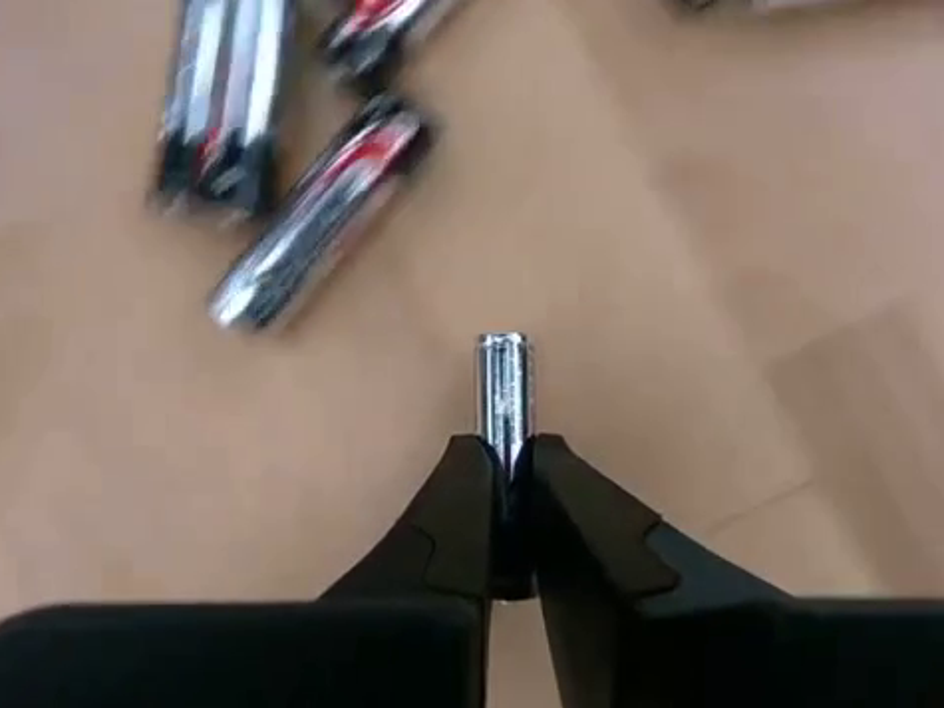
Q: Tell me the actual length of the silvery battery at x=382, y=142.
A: Roughly 50 mm
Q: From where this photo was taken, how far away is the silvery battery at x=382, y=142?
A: Roughly 114 mm
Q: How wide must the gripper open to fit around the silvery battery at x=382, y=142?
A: Roughly 14 mm
